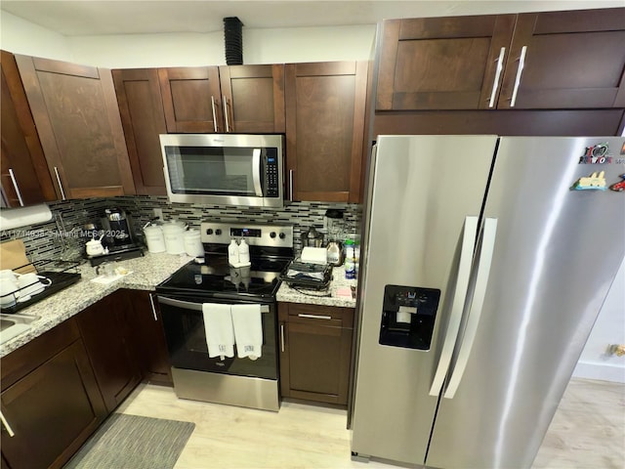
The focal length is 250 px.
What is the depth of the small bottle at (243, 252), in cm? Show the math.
Edges: (242, 239), (245, 265)
Physical size ≈ 19.0 cm
Size in the image = √((245 - 242)² + (265 - 239)²) = 26 px
Depth = focal length · physical size / size in the image = 250 · 19.0 / 26 = 182.7 cm
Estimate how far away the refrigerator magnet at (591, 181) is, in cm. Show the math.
Edges: (570, 187), (606, 183)
Physical size ≈ 12.9 cm
Size in the image = √((606 - 570)² + (187 - 183)²) = 36 px
Depth = focal length · physical size / size in the image = 250 · 12.9 / 36 = 89.6 cm
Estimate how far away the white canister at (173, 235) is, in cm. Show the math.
Edges: (173, 220), (173, 254)
Physical size ≈ 27.2 cm
Size in the image = 254 - 220 = 34 px
Depth = focal length · physical size / size in the image = 250 · 27.2 / 34 = 200.0 cm
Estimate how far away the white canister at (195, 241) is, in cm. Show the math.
Edges: (190, 228), (196, 257)
Physical size ≈ 22.5 cm
Size in the image = √((196 - 190)² + (257 - 228)²) = 30 px
Depth = focal length · physical size / size in the image = 250 · 22.5 / 30 = 187.5 cm
